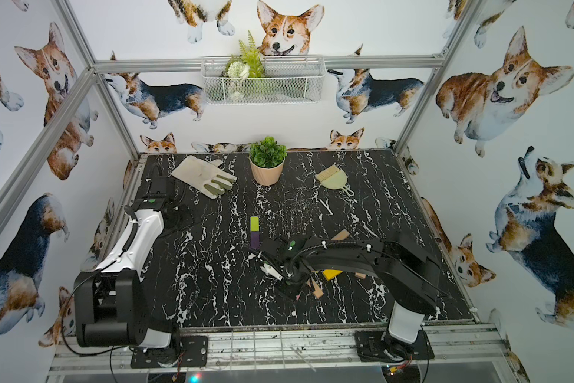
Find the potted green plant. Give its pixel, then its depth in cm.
(267, 157), 103.6 cm
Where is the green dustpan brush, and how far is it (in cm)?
(335, 178), 114.5 cm
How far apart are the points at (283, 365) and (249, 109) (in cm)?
87.0
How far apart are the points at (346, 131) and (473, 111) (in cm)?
44.9
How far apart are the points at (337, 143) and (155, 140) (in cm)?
81.3
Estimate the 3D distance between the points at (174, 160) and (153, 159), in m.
0.11
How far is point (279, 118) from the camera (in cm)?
114.5
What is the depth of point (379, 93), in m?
1.07
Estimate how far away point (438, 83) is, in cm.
99.5
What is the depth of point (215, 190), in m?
1.10
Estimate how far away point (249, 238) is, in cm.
96.7
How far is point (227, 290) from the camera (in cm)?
86.2
